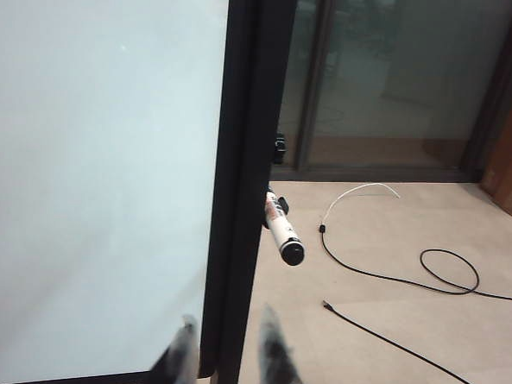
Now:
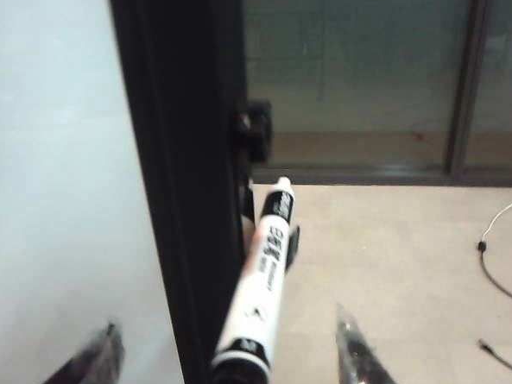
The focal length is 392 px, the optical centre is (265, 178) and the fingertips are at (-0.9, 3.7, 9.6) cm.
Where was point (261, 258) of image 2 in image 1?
[277, 210]
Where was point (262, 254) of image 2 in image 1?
[276, 209]
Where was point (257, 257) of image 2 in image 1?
[275, 210]
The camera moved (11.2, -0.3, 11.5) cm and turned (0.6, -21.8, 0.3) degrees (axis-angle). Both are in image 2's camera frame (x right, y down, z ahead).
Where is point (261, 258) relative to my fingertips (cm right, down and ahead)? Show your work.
Same point in image 1: (277, 210)
Lens distortion: small
With the camera's turn undone = (277, 210) rotated by (-0.6, 21.8, -0.3) degrees = (436, 217)
Parallax in x = 436 - 261 = 175 px
Pixels from centre = 436 - 265 = 171 px
Depth = (focal length × move right - pixels from centre × move ahead) / parallax = (392 × 11.2 - 171 × 11.5) / 175 = (4390.4 - 1966.5) / 175 = 2423.9 / 175 = 13.9 cm
Right of the camera = (x - centre x) × depth / focal length = (261 - 265) × 13.9 / 392 = -0.1 cm
Down from the camera = (y - centre y) × depth / focal length = (258 - 178) × 13.9 / 392 = 2.8 cm
From the fingertips = (right, down, depth) - fingertips = (-0.1, 2.8, 13.9) - (-0.9, 3.7, 9.6) = (0.8, -0.9, 4.3) cm
Would the fingertips close on that exact spot? no
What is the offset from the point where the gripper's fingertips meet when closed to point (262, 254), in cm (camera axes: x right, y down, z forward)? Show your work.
Same point in image 1: (276, 209)
Lens distortion: small
With the camera's turn undone = (276, 209) rotated by (-0.6, 21.8, -0.3) degrees = (435, 216)
Parallax in x = 435 - 262 = 173 px
Pixels from centre = 435 - 265 = 170 px
Depth = (focal length × move right - pixels from centre × move ahead) / parallax = (392 × 11.2 - 170 × 11.5) / 173 = (4390.4 - 1955) / 173 = 2435.4 / 173 = 14.1 cm
Right of the camera = (x - centre x) × depth / focal length = (262 - 265) × 14.1 / 392 = -0.1 cm
Down from the camera = (y - centre y) × depth / focal length = (254 - 178) × 14.1 / 392 = 2.7 cm
From the fingertips = (right, down, depth) - fingertips = (-0.1, 2.7, 14.1) - (-0.9, 3.7, 9.6) = (0.8, -1.0, 4.5) cm
Would the fingertips close on that exact spot? no
